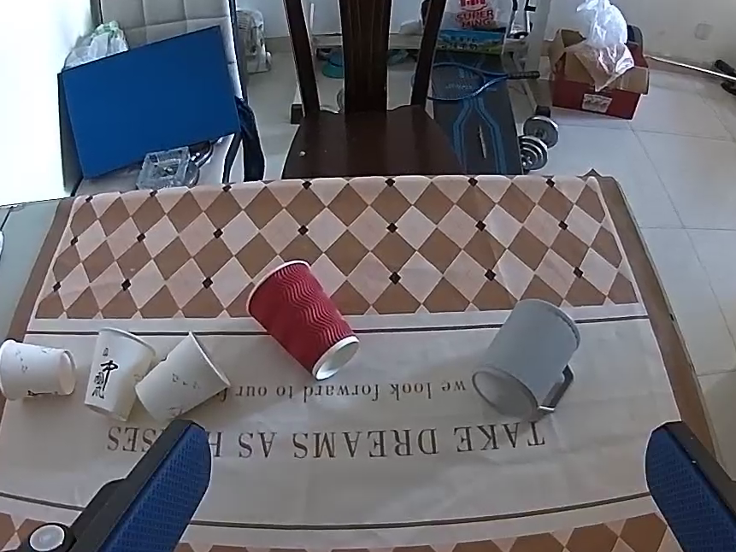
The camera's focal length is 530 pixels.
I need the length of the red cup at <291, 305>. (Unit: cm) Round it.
13 cm
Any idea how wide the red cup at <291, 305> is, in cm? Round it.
7 cm
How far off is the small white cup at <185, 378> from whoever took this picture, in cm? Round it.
50 cm
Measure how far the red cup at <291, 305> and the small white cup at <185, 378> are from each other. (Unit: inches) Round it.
5 in
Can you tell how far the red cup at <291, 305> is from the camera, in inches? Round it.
21 in
